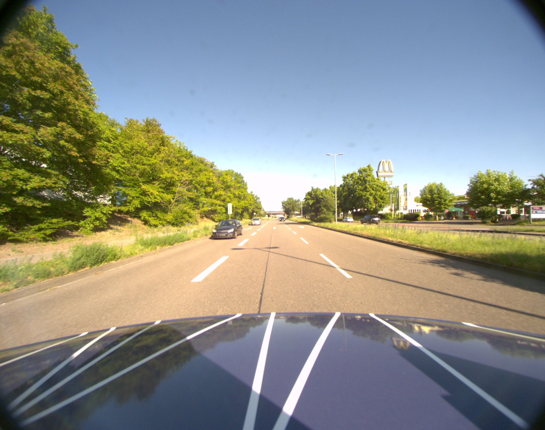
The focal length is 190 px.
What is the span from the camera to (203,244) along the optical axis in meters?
12.2

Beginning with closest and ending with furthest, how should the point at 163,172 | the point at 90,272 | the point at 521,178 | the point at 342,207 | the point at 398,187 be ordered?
the point at 90,272 < the point at 163,172 < the point at 521,178 < the point at 398,187 < the point at 342,207

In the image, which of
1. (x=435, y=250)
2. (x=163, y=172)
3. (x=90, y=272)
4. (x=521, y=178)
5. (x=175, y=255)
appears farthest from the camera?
(x=521, y=178)

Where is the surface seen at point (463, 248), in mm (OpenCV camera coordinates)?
(6796, 1119, 6857)

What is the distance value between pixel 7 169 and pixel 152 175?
40.1 ft

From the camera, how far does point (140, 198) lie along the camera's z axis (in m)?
16.1

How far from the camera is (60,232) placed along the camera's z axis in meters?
10.3

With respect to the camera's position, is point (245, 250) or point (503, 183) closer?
point (245, 250)

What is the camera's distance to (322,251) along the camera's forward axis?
8.77 metres

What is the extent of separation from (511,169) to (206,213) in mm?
47833

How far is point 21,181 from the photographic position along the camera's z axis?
7.32 m

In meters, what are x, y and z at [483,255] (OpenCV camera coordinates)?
(6.26, 1.14, 5.70)

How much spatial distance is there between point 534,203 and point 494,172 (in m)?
6.80

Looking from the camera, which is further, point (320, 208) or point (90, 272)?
point (320, 208)

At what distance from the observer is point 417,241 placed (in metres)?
8.82

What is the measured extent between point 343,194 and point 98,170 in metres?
68.0

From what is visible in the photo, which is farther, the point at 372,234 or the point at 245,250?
the point at 372,234

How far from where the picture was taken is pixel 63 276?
504 centimetres

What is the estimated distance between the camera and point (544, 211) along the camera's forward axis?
77.5 feet

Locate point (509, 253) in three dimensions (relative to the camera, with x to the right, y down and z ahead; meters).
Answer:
(7.05, 1.10, 5.71)

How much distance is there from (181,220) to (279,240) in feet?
43.0

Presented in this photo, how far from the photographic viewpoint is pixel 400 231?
12.1 meters

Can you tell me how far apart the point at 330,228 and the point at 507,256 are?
1470cm
